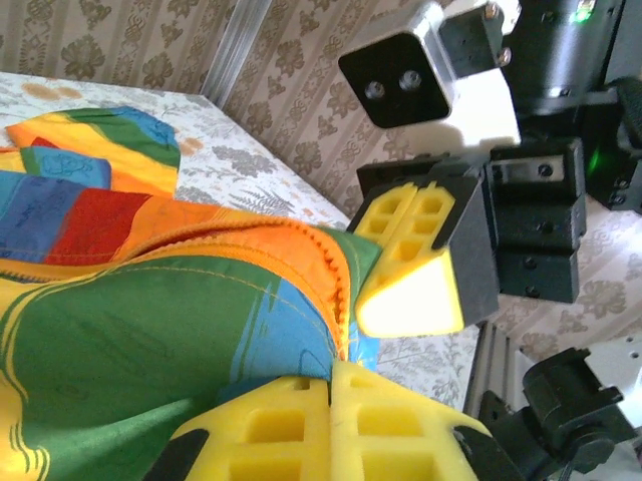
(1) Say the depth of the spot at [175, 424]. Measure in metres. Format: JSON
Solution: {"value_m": 0.082}
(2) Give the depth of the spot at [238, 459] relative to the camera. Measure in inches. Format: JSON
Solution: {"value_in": 2.3}
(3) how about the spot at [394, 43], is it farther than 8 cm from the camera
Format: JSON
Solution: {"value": true}
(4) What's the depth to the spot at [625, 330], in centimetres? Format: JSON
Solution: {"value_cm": 61.9}
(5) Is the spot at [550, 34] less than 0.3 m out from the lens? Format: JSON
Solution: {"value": true}
